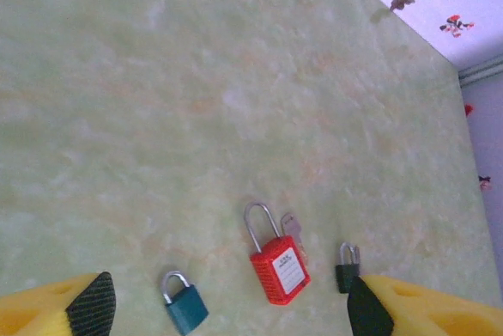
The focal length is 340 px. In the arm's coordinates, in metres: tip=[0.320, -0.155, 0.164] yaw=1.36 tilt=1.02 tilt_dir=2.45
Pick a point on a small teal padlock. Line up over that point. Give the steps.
Small teal padlock: at (184, 300)
Spot straight below the gripper: (86, 276)
Error right in the image ≈ 0.064 m
Error up in the image ≈ -0.014 m
Image right, in the arm's axes = (cos(yaw), sin(yaw)) = (cos(1.36), sin(1.36)) = (0.209, 0.978)
Image up, in the arm's axes = (-sin(yaw), cos(yaw)) = (-0.978, 0.209)
Move = error right × image right + error up × image up = 0.064 × (0.209, 0.978) + (-0.014) × (-0.978, 0.209) = (0.027, 0.060) m
Goal = tip + move = (0.320, -0.155) + (0.027, 0.060) = (0.347, -0.095) m
Length of the move = √(0.027² + 0.060²) = 0.066 m
Lined up to begin with (within 0.02 m)? 0.066 ≥ 0.02, so no
